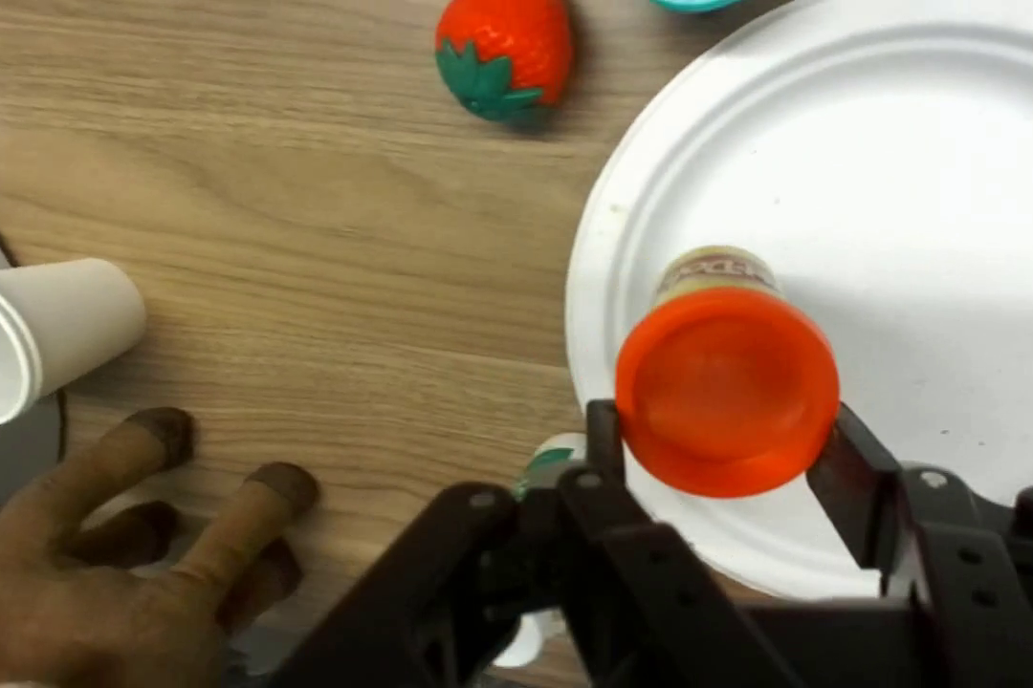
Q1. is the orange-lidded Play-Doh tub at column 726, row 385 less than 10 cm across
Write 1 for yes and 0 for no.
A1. 1

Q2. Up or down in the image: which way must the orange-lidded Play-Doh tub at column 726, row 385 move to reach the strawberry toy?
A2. up

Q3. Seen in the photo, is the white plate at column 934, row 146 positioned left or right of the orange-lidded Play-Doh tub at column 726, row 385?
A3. right

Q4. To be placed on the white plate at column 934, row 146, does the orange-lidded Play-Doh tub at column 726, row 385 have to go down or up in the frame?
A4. up

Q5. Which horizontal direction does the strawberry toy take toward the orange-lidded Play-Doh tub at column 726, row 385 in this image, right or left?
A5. right

